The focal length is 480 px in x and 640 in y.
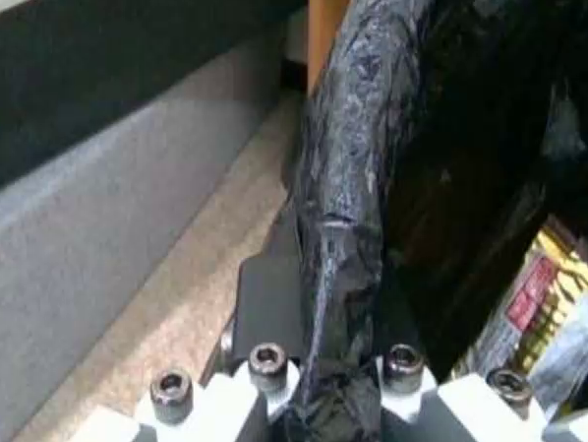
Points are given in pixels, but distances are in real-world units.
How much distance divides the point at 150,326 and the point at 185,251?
0.122m

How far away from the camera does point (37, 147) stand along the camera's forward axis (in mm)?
440

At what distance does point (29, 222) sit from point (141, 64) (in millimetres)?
179

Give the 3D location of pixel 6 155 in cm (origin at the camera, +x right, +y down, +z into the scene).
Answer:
(-25.5, -4.4, 41.3)

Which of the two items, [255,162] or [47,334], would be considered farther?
[255,162]

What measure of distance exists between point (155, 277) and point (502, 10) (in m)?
0.567

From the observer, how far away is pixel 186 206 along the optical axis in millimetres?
700

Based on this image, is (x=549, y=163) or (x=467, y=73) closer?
(x=467, y=73)

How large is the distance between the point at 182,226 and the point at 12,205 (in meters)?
0.290

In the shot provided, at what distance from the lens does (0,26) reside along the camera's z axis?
1.202 ft

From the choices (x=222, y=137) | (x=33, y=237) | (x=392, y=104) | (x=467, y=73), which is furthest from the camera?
(x=222, y=137)

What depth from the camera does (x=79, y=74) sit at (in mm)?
455

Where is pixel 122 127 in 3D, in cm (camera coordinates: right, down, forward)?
(-19.4, -7.9, 53.6)

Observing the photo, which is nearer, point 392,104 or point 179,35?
point 392,104

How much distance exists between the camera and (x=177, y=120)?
637mm

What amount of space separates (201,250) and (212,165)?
0.402 ft

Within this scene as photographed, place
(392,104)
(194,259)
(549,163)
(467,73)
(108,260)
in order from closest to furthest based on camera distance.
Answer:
(392,104), (467,73), (549,163), (108,260), (194,259)

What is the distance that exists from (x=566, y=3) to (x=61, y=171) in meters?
0.442

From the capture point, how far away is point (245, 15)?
691 millimetres

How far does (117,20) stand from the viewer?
1.556 ft

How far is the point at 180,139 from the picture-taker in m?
0.650

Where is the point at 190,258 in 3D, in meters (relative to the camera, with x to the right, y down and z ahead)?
(-0.147, 0.039, 0.672)

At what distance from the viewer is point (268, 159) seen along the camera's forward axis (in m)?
0.867
